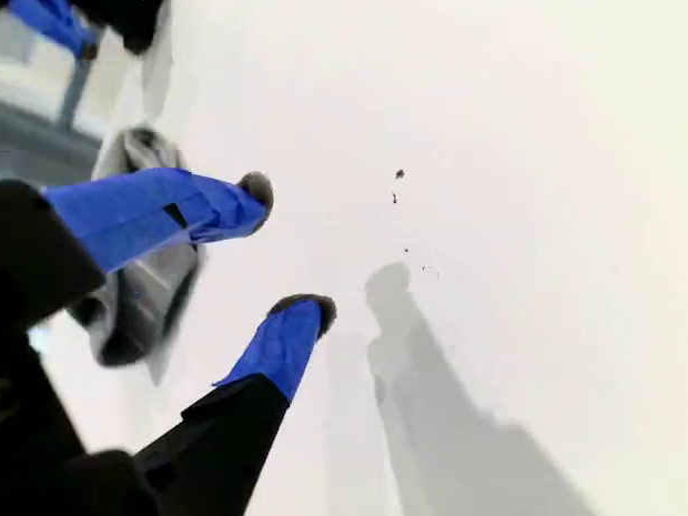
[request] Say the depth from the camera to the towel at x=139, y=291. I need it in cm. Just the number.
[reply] 33.6
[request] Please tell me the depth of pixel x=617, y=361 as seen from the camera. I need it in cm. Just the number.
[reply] 10.2
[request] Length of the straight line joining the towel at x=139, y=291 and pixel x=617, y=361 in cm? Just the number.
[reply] 30.2
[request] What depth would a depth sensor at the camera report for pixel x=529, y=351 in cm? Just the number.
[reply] 11.8
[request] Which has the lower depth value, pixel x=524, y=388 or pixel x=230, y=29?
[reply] pixel x=524, y=388
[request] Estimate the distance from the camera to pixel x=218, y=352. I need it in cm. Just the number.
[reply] 26.0
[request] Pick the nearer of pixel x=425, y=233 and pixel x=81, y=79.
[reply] pixel x=425, y=233
